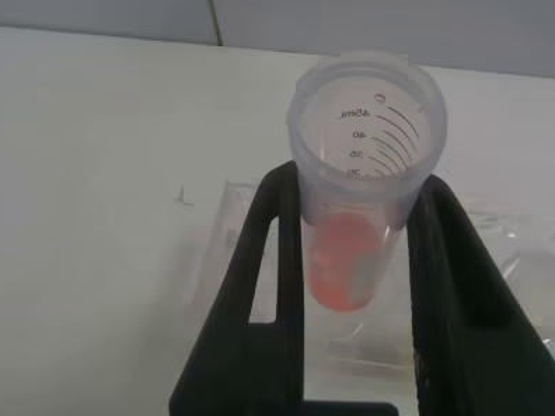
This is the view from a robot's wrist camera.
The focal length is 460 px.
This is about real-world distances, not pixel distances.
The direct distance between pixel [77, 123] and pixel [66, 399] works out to twenty centimetres.
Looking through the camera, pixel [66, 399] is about twenty-six centimetres away.
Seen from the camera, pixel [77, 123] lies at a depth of thirty-six centimetres.
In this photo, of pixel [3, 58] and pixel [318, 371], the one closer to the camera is pixel [318, 371].
